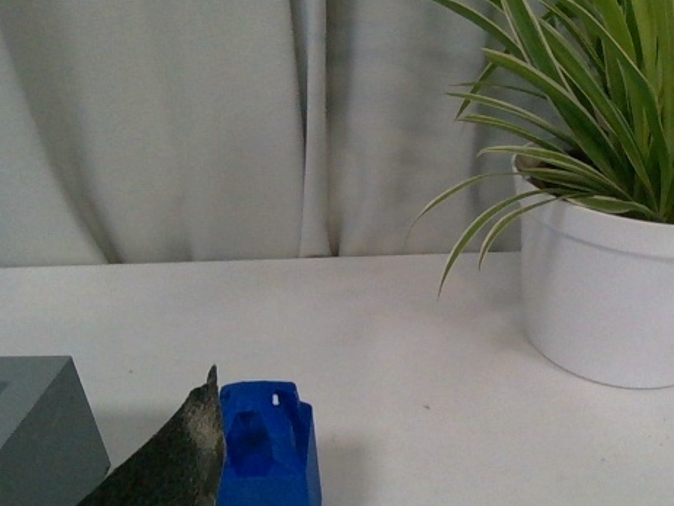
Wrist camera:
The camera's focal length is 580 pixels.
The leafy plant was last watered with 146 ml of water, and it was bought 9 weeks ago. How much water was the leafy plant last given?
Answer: It was last given 146 ml of water.
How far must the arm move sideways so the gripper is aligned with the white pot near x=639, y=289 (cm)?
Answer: Probably 13.4 centimetres right.
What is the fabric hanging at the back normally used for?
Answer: A curtain is normally used to cover a window and block light or give privacy.
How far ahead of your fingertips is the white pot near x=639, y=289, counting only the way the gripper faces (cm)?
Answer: About 23.3 centimetres along the axis.
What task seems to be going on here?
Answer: Reaching for or handling a blue object
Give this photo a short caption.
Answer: Potted plant on a white table
